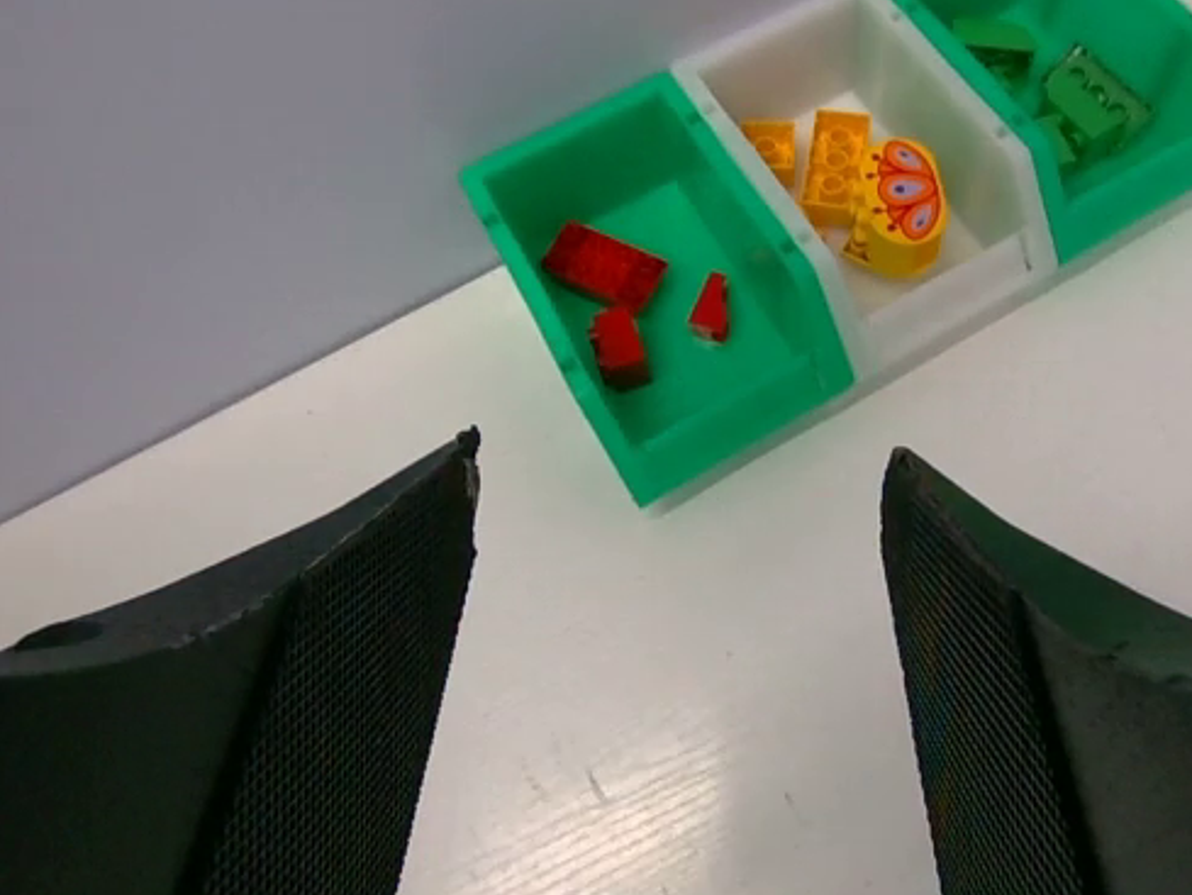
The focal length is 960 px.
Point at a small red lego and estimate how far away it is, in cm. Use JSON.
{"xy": [708, 318], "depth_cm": 49.6}
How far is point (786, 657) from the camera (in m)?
0.436
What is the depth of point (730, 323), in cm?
50.8
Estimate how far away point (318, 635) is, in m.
0.091
